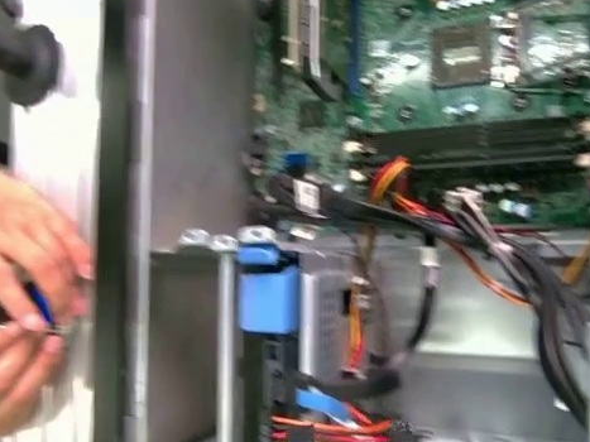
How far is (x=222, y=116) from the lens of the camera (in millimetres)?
360

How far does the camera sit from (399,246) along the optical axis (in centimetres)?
35.8

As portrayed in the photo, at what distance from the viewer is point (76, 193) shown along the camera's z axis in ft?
1.61

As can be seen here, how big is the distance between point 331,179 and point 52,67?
32.7 centimetres

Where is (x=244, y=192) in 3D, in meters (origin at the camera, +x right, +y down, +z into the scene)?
(-0.038, -0.021, 0.383)

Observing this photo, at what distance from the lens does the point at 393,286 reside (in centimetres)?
36.3

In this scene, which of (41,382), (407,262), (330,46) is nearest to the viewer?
(330,46)

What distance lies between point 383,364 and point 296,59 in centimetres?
22.7

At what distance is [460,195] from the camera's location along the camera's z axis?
1.018ft

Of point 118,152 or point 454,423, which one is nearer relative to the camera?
point 118,152

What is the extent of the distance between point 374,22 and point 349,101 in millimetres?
61

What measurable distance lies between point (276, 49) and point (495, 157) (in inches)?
7.35

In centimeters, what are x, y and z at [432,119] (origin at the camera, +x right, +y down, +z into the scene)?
(9.6, -7.0, 34.7)

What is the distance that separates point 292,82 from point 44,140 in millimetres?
278

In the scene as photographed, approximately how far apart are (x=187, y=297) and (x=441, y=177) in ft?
0.59

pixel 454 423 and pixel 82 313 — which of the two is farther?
pixel 82 313

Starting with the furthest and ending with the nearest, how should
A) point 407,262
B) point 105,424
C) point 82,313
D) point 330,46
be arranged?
point 82,313 > point 407,262 > point 330,46 > point 105,424

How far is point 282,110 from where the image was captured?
0.39 metres

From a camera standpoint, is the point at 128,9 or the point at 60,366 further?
the point at 60,366

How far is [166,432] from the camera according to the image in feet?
0.92

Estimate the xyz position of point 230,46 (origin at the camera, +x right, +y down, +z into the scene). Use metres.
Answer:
(-0.046, -0.127, 0.373)

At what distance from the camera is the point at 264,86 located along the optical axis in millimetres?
400

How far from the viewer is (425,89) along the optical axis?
0.35 metres
